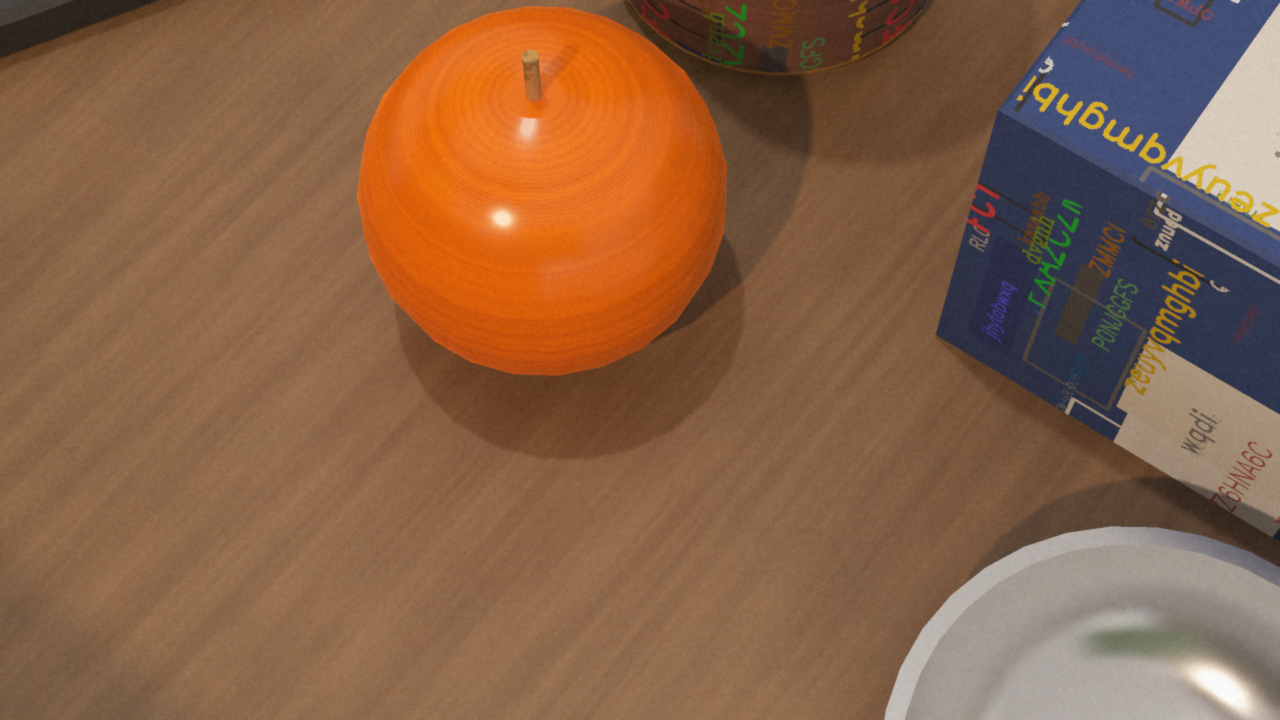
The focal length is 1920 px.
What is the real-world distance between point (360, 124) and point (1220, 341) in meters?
0.17

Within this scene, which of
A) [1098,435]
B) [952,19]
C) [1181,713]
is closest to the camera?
[1181,713]

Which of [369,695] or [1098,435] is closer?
[369,695]

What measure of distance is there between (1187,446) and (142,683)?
178 mm

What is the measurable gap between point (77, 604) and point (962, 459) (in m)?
0.15

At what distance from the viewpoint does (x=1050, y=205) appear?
29.1cm

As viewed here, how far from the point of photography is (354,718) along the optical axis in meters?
0.31

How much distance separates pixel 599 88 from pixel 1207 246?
0.10m

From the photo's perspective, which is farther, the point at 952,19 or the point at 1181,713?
the point at 952,19

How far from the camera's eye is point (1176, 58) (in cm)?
28.3

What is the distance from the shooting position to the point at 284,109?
36.8 cm

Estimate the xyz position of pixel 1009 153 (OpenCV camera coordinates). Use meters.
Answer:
(0.055, -0.031, 0.287)

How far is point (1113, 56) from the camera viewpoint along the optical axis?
284 mm

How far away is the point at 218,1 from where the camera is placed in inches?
14.95

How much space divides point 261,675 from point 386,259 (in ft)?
0.24

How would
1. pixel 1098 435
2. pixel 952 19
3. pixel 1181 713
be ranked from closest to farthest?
pixel 1181 713 < pixel 1098 435 < pixel 952 19

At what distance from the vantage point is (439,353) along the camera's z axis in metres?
0.34

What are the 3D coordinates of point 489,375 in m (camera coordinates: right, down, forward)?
(-0.027, 0.003, 0.342)

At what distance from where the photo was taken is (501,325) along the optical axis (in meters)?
0.30

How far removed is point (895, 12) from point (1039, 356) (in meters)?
0.08

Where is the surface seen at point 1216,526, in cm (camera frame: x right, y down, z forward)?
(9.8, 2.8, 32.7)

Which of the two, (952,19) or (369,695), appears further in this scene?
(952,19)

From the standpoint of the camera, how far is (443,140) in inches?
11.79
